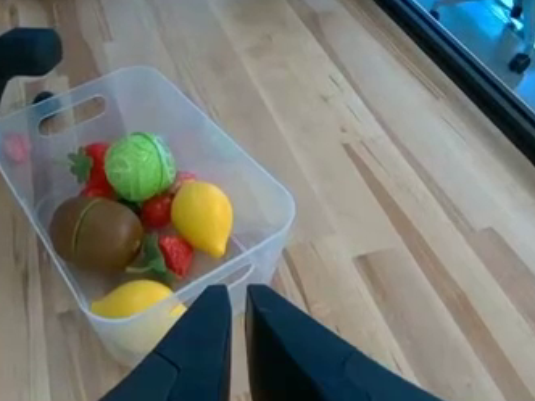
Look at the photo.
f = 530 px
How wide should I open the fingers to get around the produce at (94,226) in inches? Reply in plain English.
It measures about 2.6 in.
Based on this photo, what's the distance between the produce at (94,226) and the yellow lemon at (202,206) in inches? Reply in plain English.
Around 3.0 in, point to point.
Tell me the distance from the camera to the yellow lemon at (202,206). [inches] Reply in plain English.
I'd estimate 13.0 in.
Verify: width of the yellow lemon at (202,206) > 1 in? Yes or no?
Yes.
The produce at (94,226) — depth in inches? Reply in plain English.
Around 13.9 in.
